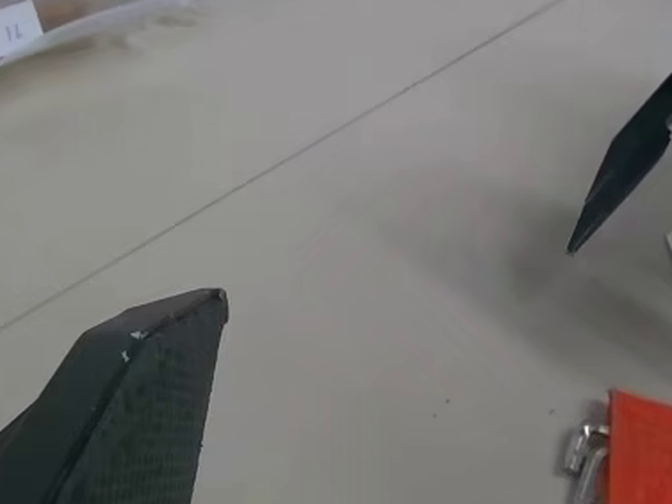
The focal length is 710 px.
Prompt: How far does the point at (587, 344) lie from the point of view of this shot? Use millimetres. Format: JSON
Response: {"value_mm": 226}

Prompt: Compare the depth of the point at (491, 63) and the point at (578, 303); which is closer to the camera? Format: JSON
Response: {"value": "point at (578, 303)"}

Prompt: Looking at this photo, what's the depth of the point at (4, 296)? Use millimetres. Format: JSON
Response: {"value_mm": 264}

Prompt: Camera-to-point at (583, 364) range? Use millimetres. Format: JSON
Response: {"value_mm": 221}

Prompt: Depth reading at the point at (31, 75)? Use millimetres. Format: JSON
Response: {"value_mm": 379}

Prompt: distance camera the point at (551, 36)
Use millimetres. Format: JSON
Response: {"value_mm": 375}

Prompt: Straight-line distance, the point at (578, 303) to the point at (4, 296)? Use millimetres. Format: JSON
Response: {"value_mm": 205}

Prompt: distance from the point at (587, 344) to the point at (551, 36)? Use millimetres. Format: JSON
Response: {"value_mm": 214}

